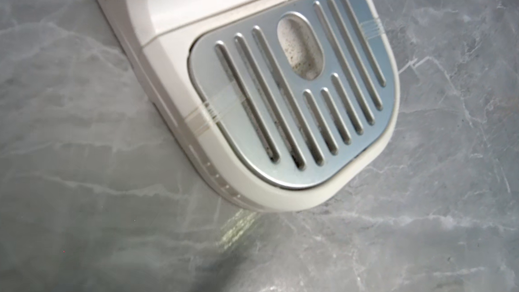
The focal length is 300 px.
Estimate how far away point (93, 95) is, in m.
0.115
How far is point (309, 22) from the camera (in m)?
0.136
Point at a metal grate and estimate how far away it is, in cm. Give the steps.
Position in the image: (297, 125)
Edge pixels: (268, 9), (332, 175)
Size in pixels = √((332 − 268)² + (175 − 9)²) = 178 px
Physical size ≈ 7.1 cm
Depth = focal length × physical size / size in pixels = 300 × 7.1 / 178 = 12.0 cm
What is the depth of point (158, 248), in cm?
11.7
